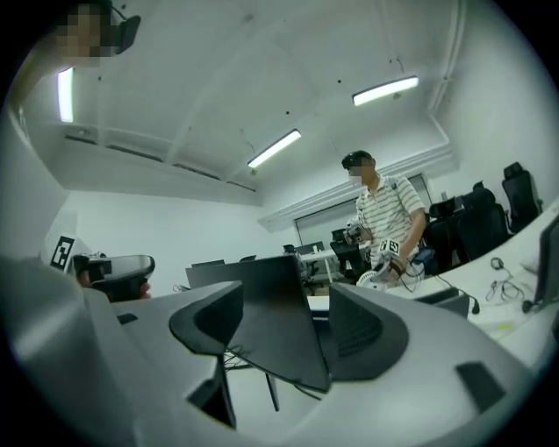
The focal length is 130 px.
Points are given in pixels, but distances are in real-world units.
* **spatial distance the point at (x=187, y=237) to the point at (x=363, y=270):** 126.9 inches
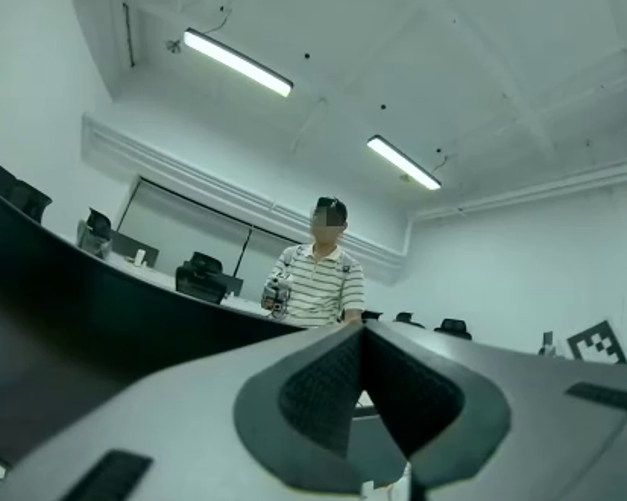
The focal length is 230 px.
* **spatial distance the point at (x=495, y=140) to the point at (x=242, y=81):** 136.6 inches
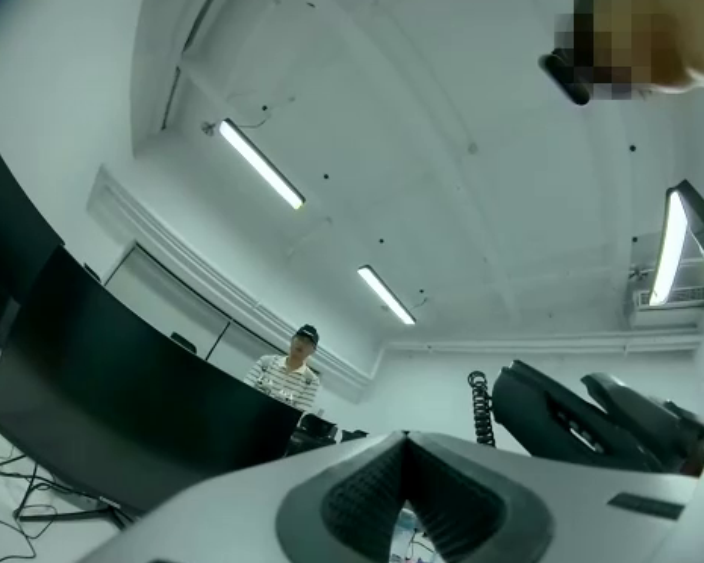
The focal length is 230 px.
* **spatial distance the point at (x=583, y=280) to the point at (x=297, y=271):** 164.7 inches
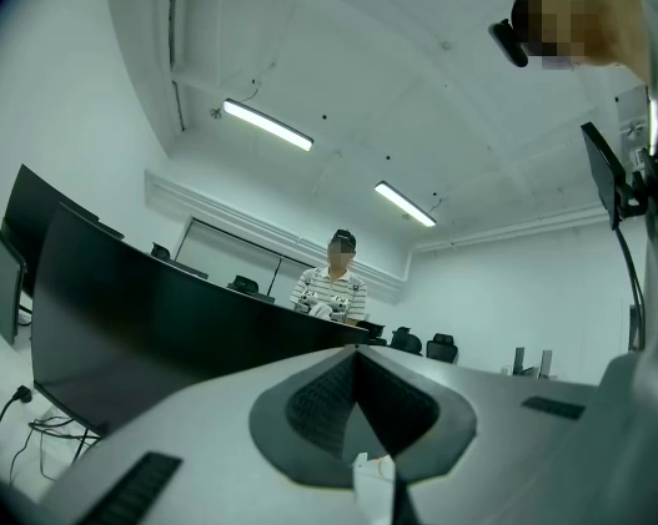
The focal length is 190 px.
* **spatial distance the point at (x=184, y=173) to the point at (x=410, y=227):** 182.5 inches
